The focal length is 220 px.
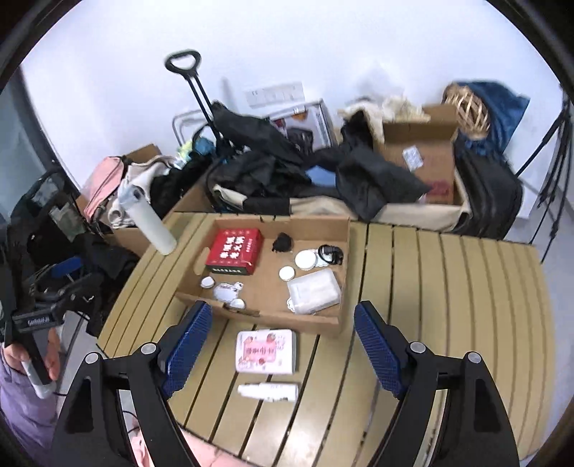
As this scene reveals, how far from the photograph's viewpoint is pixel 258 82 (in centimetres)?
73.5

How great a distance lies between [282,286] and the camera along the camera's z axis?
419 mm

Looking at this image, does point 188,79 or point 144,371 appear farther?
point 188,79

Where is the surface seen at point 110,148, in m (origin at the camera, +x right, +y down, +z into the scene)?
(-1.295, -0.716, 1.168)

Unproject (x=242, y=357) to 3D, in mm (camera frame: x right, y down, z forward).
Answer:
(-68, 188, 330)

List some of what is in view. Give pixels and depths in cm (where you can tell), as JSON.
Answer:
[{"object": "pink packet", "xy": [266, 350], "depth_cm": 32.0}, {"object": "clear plastic container", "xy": [314, 291]}, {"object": "red carton", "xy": [235, 252], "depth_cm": 46.3}, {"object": "white tube", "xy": [268, 392], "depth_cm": 27.8}, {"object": "open cardboard box", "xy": [266, 316], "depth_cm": 32.4}]

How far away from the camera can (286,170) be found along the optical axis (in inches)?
23.88

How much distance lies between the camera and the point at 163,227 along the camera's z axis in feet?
1.757

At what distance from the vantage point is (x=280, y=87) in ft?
2.403

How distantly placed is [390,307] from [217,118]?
774mm

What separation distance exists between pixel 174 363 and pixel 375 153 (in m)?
0.471

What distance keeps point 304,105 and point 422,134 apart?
0.451m

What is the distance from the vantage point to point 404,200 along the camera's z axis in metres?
0.428

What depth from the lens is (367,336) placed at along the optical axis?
0.092 m

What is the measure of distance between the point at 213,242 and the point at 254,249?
11.0cm

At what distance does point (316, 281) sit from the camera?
36.3 cm

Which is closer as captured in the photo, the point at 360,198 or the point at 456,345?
the point at 456,345

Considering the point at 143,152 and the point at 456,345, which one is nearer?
the point at 456,345
